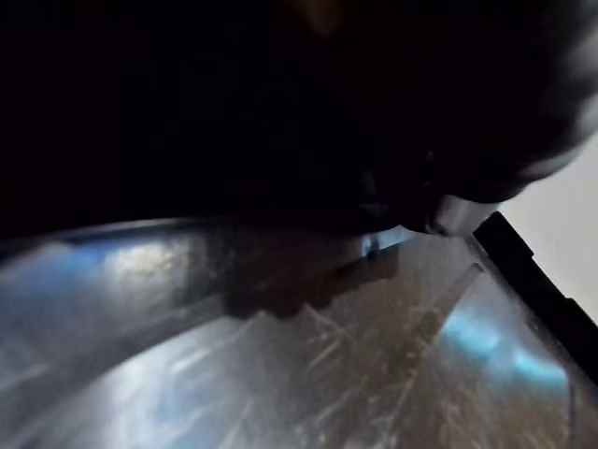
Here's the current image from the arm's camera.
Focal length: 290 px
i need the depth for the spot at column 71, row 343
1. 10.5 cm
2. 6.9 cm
2
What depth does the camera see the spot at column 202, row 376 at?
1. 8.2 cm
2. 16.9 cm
1
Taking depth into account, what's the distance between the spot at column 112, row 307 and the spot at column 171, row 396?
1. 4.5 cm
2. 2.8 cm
2
